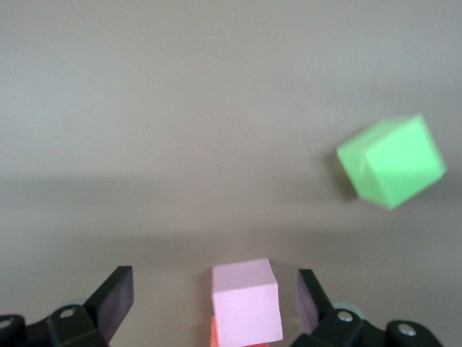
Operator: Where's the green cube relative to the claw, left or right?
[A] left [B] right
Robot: B
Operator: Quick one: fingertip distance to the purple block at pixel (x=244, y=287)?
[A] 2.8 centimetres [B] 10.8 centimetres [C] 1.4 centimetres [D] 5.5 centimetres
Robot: B
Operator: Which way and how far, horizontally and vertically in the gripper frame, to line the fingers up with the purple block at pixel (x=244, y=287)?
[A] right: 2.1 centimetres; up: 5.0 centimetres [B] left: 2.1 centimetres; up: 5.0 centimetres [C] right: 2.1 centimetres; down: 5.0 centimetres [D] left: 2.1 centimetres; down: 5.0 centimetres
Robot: C
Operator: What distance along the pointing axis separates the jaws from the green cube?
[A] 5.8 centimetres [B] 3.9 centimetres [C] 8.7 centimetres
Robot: C
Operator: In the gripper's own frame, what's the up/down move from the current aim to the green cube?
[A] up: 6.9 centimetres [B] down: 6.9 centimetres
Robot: A
